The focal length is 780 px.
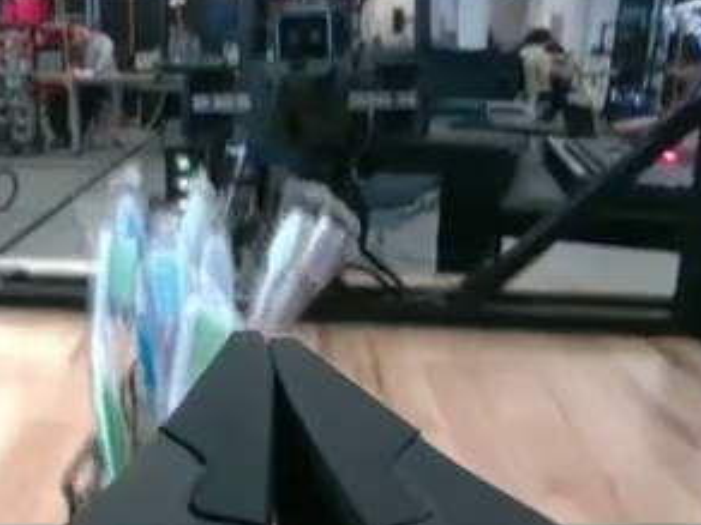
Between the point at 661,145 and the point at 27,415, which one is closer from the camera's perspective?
the point at 27,415

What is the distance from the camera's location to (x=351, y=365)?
28.07 inches

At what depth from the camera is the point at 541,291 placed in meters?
0.87

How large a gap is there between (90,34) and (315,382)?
5048 millimetres

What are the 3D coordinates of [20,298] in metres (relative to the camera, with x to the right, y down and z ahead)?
(-0.351, 0.040, 0.781)

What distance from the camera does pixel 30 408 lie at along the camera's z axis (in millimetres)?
584

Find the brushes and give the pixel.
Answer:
(183, 300)

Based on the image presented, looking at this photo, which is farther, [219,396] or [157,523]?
[219,396]

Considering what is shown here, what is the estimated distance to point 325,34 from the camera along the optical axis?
61.7cm

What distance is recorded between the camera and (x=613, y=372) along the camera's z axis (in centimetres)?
74.3

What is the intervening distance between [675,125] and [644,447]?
32.3cm

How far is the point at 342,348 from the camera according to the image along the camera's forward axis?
74.6 cm

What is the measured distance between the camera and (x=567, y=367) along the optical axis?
0.75 m

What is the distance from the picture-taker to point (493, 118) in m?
1.31

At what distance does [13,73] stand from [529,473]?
15.573ft

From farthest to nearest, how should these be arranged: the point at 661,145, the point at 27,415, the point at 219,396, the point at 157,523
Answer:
the point at 661,145 > the point at 27,415 > the point at 219,396 > the point at 157,523

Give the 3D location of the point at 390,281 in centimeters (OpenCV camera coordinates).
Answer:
(3.6, 2.0, 85.3)

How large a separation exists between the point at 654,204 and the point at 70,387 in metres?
0.61
